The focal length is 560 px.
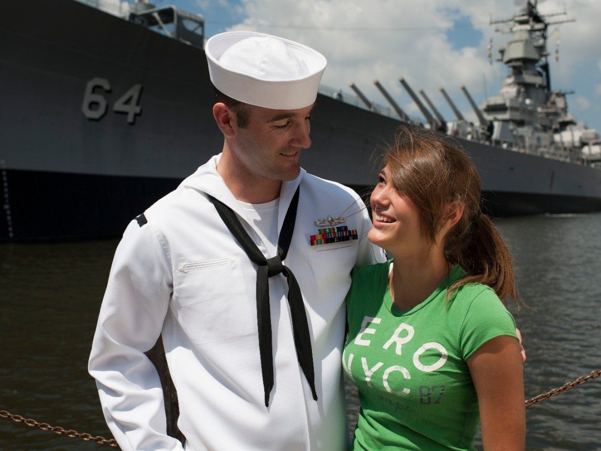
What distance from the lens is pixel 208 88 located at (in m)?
16.4

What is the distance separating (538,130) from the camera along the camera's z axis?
120ft

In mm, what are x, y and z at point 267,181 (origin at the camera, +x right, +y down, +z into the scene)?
(-94, -123, 1574)

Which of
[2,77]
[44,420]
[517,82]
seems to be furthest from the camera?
[517,82]

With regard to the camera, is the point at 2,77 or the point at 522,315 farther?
the point at 2,77

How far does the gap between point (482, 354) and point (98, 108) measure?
14929mm

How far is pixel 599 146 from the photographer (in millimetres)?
39942

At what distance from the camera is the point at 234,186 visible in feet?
5.21

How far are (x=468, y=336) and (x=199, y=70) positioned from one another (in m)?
15.9

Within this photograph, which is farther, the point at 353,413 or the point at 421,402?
the point at 353,413

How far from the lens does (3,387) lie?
4669 mm

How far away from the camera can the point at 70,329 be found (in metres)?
6.25

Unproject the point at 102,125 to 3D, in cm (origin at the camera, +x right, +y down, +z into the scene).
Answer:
(-522, -264, 1480)

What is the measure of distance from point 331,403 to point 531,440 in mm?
3320

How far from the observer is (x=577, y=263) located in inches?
493

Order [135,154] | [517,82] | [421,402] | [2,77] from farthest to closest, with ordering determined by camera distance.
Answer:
1. [517,82]
2. [135,154]
3. [2,77]
4. [421,402]

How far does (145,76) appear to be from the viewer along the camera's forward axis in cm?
1518

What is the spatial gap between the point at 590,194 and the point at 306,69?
4350cm

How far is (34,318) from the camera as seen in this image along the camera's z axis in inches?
262

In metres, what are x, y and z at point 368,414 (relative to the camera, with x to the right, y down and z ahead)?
(0.18, 0.51, 1.52)

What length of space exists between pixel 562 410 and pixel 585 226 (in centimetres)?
2223

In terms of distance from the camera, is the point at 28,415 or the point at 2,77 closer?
the point at 28,415

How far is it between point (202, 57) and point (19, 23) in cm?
474
